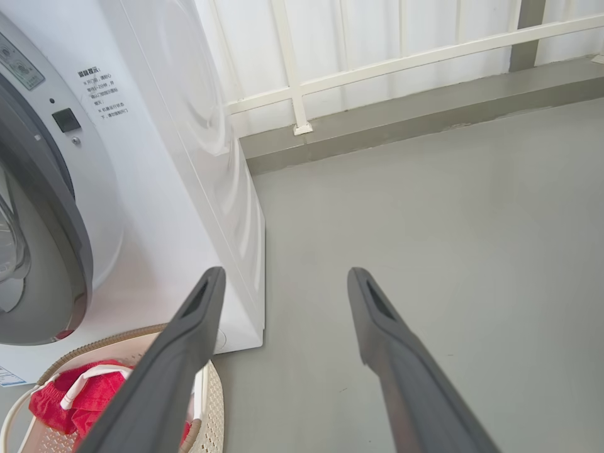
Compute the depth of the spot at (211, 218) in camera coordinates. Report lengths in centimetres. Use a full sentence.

The spot at (211, 218) has a depth from the camera of 43 cm.

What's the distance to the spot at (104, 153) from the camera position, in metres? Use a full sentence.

From the lens, the spot at (104, 153) is about 0.34 m away.

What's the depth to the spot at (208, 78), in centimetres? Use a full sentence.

The spot at (208, 78) appears at a camera distance of 55 cm.

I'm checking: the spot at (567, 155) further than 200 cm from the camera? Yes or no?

no

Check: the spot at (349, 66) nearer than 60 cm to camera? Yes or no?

no

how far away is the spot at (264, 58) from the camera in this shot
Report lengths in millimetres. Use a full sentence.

The camera sees the spot at (264, 58) at a depth of 1082 mm.

